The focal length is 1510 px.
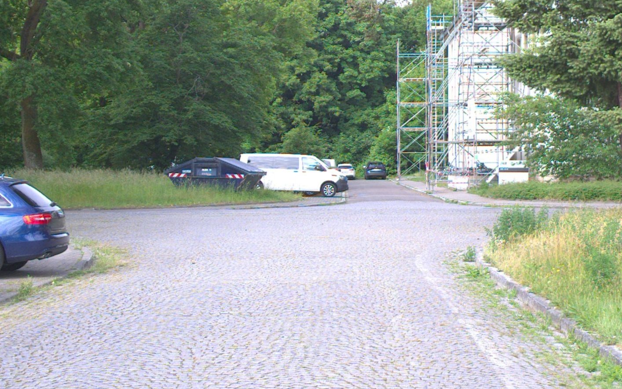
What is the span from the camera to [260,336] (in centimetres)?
1328

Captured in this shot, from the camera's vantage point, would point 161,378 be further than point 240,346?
No

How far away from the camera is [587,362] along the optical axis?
1236 centimetres

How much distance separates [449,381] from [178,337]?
3151 mm

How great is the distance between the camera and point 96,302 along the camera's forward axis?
17159mm

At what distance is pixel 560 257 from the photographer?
65.2 ft

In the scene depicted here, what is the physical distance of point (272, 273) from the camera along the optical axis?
21.6 metres

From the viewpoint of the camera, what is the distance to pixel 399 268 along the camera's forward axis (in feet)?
73.6

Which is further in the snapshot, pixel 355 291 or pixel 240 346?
pixel 355 291

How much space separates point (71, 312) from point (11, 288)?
12.1ft

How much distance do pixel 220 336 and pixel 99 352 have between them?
1381mm

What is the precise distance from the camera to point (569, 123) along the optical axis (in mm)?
57130

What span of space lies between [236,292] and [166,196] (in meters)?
35.7

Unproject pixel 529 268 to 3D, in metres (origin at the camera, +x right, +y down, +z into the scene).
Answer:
(2.92, 0.98, 20.07)

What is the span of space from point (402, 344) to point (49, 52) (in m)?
63.0

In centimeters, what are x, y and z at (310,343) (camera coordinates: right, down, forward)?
(-1, 126, 1284)

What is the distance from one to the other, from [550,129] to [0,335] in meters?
58.0

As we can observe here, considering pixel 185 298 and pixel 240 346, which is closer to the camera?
pixel 240 346

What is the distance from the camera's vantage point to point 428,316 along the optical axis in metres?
15.6

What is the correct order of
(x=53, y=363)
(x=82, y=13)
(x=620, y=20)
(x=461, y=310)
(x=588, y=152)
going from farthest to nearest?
(x=82, y=13), (x=588, y=152), (x=620, y=20), (x=461, y=310), (x=53, y=363)

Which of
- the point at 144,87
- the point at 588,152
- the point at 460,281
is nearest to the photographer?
the point at 460,281

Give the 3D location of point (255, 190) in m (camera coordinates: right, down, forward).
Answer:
(-2.07, -0.15, 56.14)

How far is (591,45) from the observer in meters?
27.7
